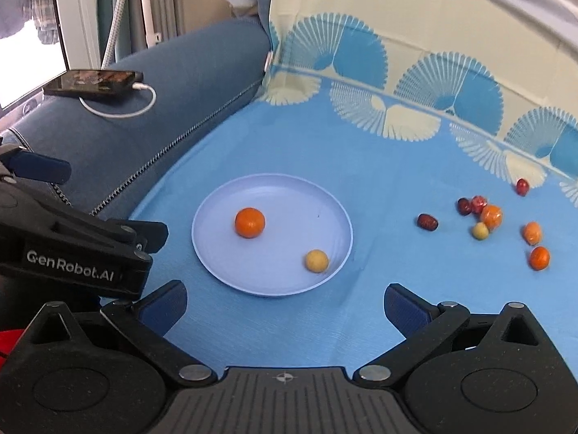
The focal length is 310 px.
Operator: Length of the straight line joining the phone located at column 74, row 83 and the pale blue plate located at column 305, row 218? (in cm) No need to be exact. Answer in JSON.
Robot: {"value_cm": 40}
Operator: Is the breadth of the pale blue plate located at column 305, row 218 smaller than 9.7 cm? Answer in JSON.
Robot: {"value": false}
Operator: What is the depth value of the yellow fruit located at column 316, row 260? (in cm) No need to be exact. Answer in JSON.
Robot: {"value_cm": 34}
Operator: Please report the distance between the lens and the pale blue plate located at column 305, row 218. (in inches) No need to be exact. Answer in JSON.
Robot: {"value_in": 16}
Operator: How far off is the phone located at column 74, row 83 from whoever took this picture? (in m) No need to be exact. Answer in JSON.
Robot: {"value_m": 0.34}
